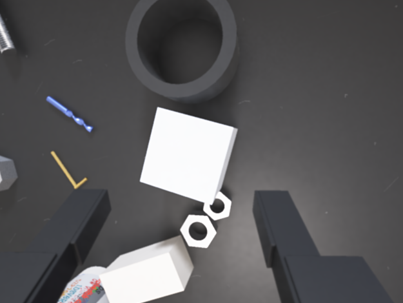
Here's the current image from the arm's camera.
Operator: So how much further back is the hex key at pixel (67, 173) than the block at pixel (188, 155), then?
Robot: 3.7 inches
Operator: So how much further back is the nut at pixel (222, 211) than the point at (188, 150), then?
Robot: 2.0 inches
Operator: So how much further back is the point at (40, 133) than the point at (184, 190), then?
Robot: 3.8 inches
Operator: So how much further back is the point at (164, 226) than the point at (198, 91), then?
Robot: 2.6 inches
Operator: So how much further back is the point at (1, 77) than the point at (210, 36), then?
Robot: 2.1 inches
